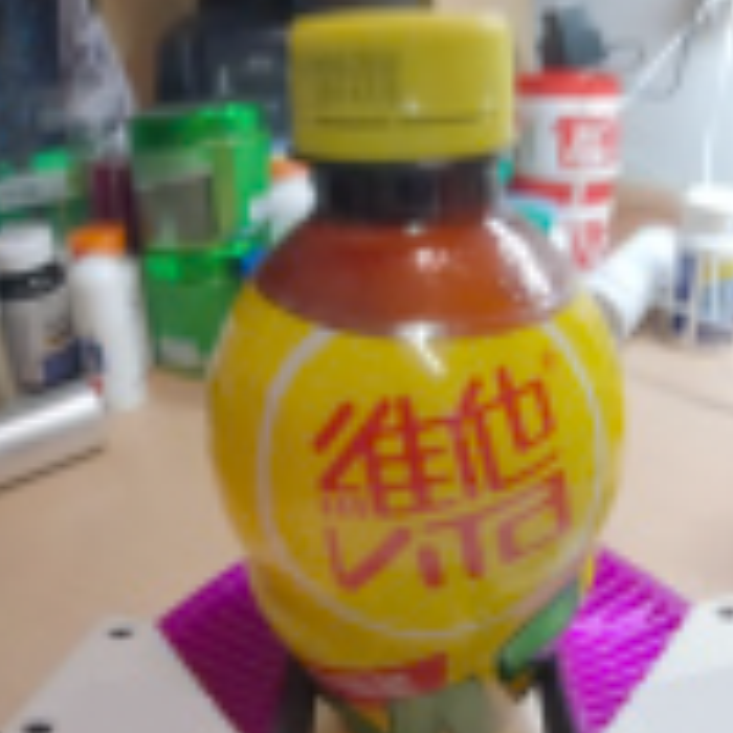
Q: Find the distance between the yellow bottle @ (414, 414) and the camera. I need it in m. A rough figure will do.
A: It's about 0.06 metres away.
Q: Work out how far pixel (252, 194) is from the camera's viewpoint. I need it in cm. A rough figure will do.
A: It's about 40 centimetres away.
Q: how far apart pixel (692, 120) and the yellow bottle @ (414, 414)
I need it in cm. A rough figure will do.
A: 68 centimetres
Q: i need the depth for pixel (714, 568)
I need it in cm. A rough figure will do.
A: It's 24 centimetres away.
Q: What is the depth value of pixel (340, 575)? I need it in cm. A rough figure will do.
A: Pixel (340, 575) sits about 7 centimetres away.
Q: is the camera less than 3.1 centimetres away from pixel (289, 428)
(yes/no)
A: no
